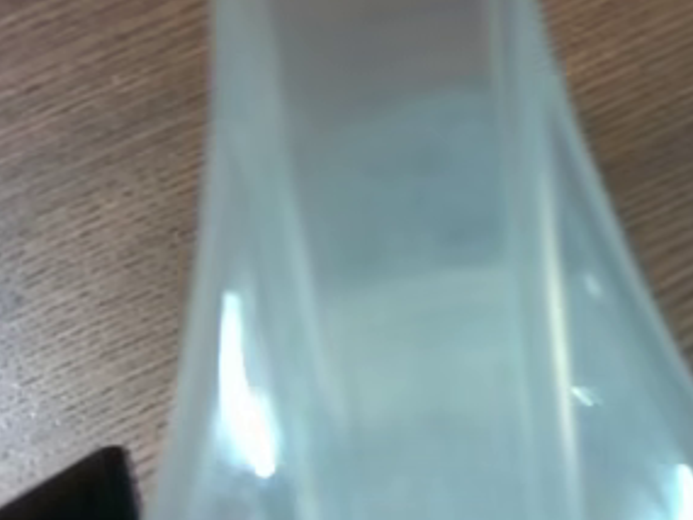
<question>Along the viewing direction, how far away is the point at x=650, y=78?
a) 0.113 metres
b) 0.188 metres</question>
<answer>b)</answer>
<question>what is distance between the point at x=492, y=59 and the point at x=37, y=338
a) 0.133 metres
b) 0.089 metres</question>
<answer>a)</answer>
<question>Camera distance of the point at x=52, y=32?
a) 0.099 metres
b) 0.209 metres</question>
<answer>b)</answer>
